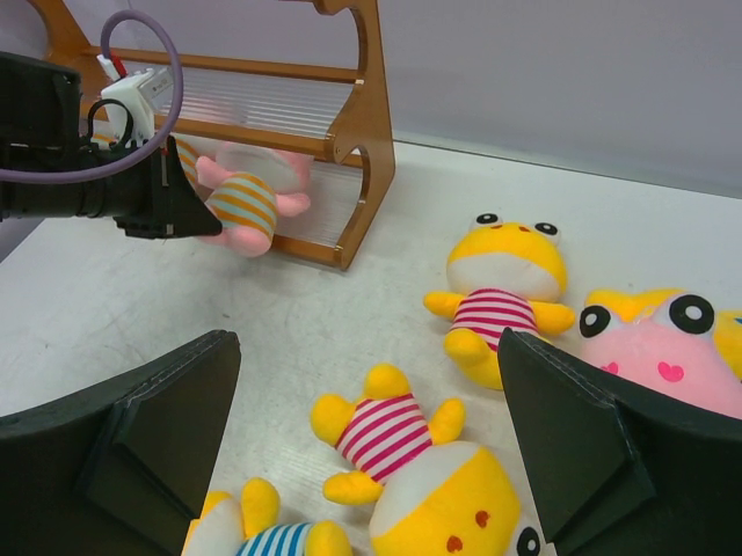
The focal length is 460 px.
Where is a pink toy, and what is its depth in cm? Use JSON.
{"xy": [663, 350], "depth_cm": 31.5}
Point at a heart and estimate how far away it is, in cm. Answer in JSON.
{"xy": [674, 373], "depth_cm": 30.8}
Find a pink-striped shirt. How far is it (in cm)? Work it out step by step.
Position in the image: (387, 433)
Edge pixels: (350, 460), (418, 406)
Size in pixels = √((418 − 350)² + (460 − 406)²) = 87 px
True size ≈ 7.4 cm
Distance = focal length × true size ÷ size in pixels = 460 × 7.4 ÷ 87 = 39.1 cm
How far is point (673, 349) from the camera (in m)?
0.312
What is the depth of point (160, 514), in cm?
9.6
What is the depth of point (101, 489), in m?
0.075
